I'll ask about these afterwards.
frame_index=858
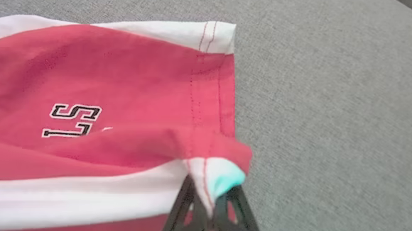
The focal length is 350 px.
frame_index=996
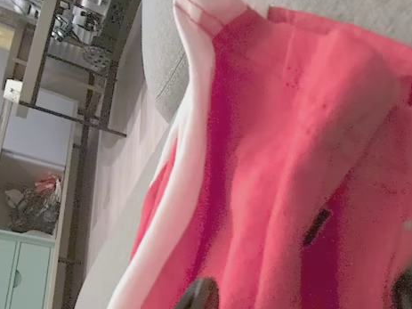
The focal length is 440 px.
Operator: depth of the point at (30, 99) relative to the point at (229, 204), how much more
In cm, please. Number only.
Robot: 199.8
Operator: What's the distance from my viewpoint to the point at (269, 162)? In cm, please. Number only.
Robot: 13.4
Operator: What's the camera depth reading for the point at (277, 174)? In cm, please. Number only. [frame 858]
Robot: 23.0
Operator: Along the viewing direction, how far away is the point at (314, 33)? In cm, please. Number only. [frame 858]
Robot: 24.8
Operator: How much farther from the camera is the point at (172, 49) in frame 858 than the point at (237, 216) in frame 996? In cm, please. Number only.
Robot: 7.6
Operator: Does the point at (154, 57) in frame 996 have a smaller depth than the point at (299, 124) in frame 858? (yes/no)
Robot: No
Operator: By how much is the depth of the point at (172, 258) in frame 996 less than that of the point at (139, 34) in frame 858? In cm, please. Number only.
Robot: 5.0
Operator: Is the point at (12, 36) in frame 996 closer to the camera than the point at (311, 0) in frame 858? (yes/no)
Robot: No
